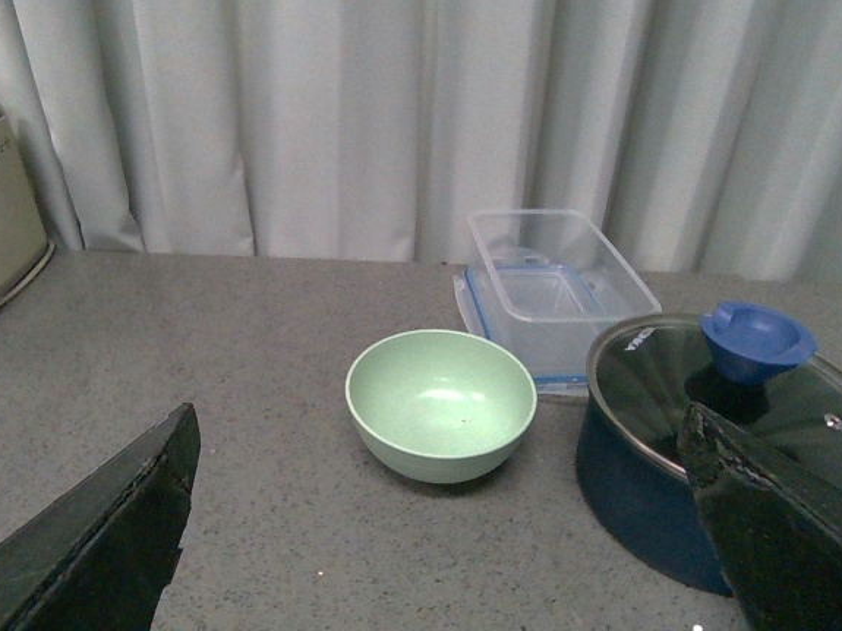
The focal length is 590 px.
The estimated depth of the green bowl from the camera is 0.475 metres.
The width of the green bowl is 0.131 metres.
